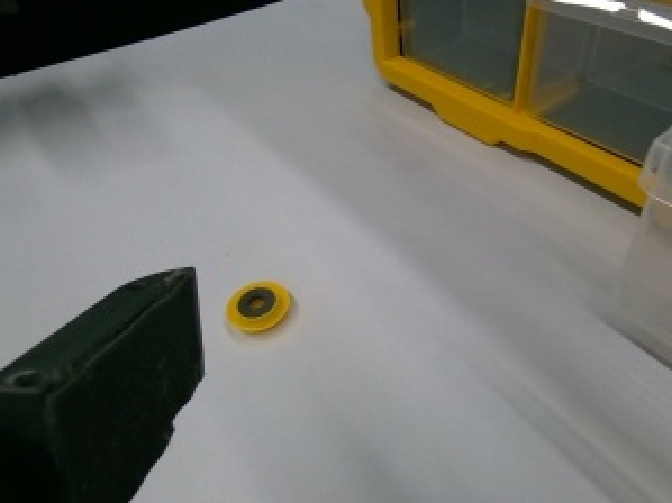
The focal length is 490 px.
Is distance camera to point <356, 52> smaller than 0.3 m? Reply YES or NO.
NO

Is distance camera to point <646, 358> smaller than 0.5 m? Reply YES or NO.
YES

Is distance camera to point <668, 250> smaller than 0.23 m? Reply YES or NO.
YES

